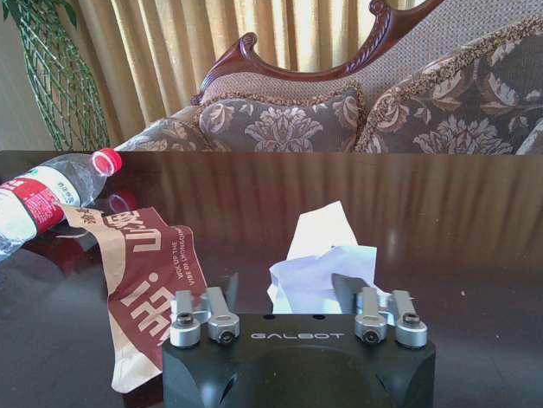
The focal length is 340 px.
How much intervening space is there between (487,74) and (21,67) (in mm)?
2786

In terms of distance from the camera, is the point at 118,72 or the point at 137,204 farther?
the point at 118,72

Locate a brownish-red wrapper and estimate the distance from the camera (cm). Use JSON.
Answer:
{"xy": [144, 273], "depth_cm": 24.5}

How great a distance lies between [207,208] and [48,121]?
187.6 centimetres

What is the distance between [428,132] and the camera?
1.199m

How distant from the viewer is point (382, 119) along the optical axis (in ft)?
4.119

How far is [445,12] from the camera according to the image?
128.0 centimetres

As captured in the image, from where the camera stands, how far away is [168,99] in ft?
7.778

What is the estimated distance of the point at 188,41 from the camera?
7.152 ft

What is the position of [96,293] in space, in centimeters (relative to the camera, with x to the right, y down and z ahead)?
(-13.8, 7.0, 26.4)

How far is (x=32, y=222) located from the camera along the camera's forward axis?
0.313 m

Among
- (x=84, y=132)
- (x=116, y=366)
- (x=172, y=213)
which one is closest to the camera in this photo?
(x=116, y=366)

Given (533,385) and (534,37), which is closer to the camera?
(533,385)

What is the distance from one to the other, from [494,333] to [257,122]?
1.296 metres

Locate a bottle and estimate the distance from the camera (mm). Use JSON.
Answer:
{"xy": [45, 199], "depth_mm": 325}

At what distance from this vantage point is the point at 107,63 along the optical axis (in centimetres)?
236.1

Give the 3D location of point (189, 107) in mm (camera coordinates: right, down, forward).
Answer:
(-421, -496, 1746)

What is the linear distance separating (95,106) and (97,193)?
1.757 meters

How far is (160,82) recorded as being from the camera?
2.311 meters
